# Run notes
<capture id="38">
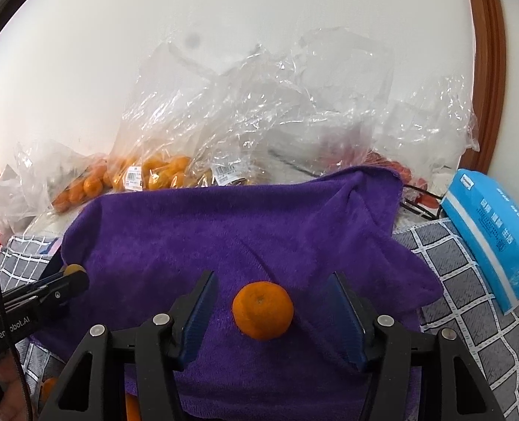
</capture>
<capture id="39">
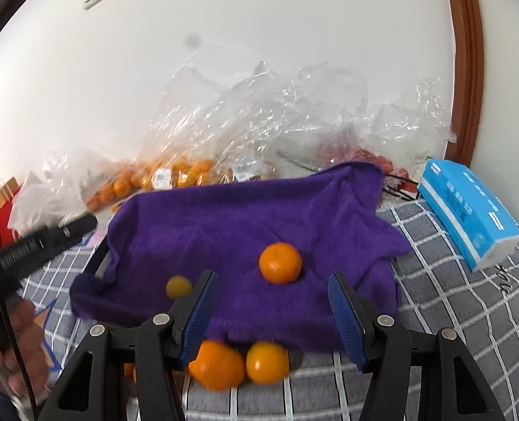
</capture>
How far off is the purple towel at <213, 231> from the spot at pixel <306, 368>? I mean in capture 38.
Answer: about 159 mm
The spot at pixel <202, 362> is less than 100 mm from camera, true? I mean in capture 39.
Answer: nope
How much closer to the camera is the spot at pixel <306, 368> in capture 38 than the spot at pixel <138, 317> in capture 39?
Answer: 48 mm
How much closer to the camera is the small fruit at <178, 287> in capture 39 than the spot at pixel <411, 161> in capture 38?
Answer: 69 mm
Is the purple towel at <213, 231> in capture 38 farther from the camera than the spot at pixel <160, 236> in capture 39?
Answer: nope
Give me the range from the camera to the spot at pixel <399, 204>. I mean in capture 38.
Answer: about 221 mm
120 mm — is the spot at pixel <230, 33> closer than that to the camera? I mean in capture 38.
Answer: nope
